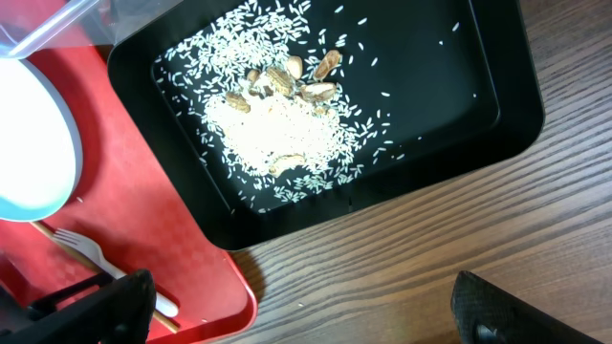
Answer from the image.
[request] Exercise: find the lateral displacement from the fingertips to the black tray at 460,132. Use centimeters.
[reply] Right 12.4 cm
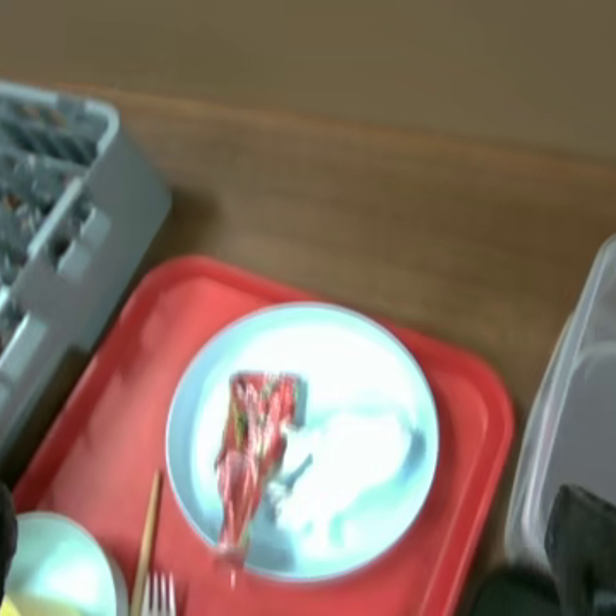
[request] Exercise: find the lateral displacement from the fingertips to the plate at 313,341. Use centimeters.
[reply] Right 2.2 cm
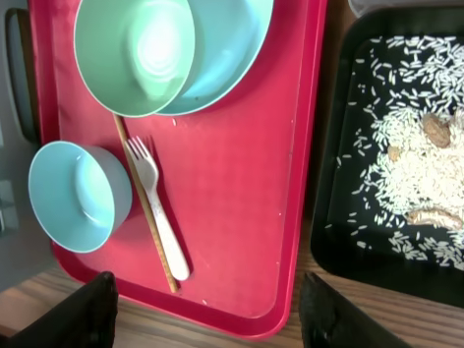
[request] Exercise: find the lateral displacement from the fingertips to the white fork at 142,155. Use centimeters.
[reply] Left 6.9 cm
